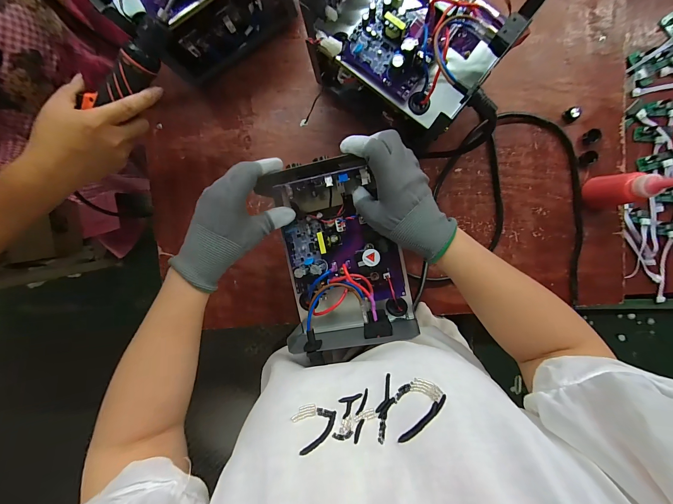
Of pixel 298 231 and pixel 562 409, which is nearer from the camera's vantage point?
pixel 562 409

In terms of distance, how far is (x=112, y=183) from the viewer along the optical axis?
618 mm

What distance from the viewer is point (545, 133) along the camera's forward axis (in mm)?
464

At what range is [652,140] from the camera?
20.57 inches

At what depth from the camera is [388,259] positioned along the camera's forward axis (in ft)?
1.217

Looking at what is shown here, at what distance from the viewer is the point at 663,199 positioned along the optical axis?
535mm

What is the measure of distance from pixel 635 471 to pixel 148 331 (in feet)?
1.259

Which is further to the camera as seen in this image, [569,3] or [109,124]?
[569,3]

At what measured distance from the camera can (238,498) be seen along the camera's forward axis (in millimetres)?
195

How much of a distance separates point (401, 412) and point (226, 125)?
20.21 inches

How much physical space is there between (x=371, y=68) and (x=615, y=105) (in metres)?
0.406

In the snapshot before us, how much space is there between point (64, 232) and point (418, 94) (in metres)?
1.390

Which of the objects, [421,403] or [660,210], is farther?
[660,210]

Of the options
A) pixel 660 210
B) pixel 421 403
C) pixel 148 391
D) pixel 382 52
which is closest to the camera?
pixel 421 403

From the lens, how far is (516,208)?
0.479 m

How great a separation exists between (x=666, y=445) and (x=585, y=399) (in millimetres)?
48

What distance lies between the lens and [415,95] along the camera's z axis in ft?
1.164

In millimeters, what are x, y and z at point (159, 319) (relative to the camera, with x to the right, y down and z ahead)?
(-177, 67, 291)

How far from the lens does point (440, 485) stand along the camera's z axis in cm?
17.7

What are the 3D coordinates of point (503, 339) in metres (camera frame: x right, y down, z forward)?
(0.194, 0.102, 0.339)

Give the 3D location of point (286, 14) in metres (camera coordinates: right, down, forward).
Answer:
(-0.079, -0.381, 0.466)

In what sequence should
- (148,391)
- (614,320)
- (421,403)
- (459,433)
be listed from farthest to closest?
(614,320) → (148,391) → (421,403) → (459,433)

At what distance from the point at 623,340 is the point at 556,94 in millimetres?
503
